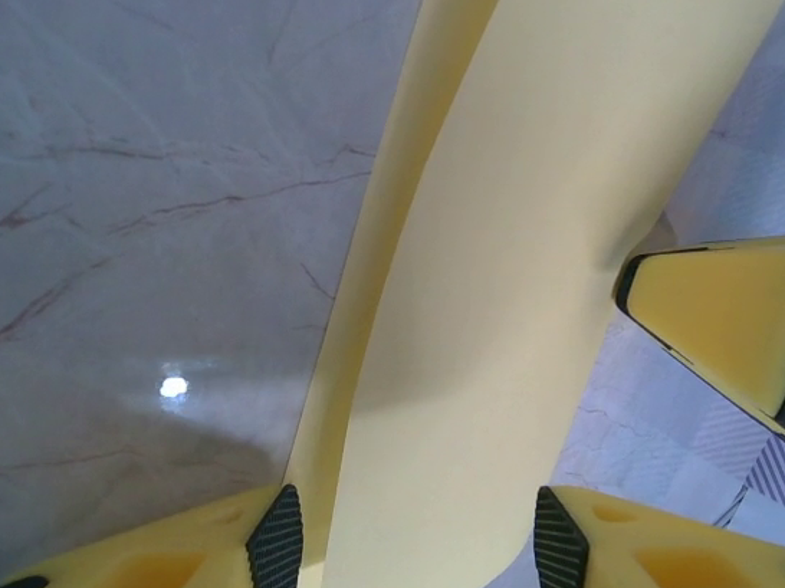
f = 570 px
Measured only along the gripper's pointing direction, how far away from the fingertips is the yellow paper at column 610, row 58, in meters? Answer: 0.049 m
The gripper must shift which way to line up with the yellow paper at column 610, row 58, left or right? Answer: right
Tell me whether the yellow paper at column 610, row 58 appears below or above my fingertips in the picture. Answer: above
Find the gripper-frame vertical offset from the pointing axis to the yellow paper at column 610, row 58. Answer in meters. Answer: 0.067 m up
